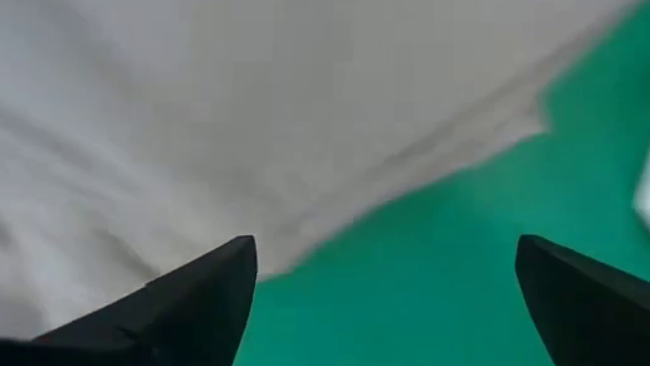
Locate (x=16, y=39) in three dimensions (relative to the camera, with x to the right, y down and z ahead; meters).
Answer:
(-0.121, -0.057, 0.169)

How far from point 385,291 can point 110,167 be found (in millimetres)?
140

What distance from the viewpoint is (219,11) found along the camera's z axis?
167 mm

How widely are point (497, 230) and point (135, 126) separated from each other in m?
0.173

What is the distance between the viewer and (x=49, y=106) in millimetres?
176

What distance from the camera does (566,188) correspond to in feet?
0.624

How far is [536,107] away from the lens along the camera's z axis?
0.180 metres

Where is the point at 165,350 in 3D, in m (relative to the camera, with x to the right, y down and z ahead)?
(-0.025, 0.026, 0.064)

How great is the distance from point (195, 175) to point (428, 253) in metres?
0.116

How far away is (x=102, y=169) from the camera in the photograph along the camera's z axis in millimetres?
183

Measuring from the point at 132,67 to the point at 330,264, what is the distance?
12.2 cm

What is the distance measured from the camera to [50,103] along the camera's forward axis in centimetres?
17.5

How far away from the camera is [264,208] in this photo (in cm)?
19.0

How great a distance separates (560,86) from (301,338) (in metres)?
0.175

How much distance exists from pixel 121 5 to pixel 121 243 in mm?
102

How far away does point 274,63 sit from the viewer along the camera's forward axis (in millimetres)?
173

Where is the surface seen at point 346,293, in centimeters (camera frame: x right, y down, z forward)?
(1.1, 5.6, 20.4)

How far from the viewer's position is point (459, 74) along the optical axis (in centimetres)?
17.5
